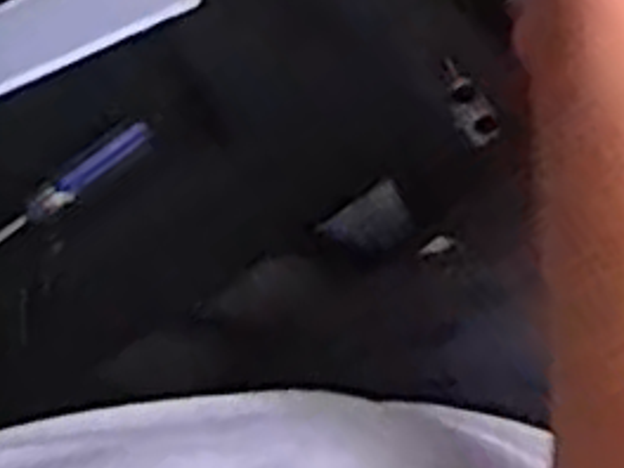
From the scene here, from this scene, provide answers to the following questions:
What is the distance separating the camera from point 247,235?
2.421 ft

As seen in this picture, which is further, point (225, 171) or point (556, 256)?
point (225, 171)

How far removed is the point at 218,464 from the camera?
0.406m

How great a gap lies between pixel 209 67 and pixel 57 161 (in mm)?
100

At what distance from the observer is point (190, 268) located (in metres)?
0.738

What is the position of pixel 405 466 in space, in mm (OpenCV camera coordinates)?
(28, 72, 437)

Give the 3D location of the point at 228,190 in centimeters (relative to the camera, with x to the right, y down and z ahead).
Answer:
(-4.6, -2.4, 74.7)

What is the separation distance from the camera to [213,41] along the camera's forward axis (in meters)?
0.762

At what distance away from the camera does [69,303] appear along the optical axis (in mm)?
735

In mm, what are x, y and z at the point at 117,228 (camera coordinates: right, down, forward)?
(-107, -3, 746)

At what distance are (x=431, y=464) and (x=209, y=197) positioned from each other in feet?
1.079

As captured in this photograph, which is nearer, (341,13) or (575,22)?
(575,22)

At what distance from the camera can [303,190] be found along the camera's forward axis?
29.14 inches

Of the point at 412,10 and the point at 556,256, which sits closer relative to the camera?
the point at 556,256

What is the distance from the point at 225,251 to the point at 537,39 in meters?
0.337

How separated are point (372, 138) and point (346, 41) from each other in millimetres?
58

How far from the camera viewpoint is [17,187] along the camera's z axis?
749 millimetres

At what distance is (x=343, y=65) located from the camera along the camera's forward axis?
751mm

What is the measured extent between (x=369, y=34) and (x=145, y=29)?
0.414 feet

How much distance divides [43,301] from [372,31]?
23.3 cm

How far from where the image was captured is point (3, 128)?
752 mm
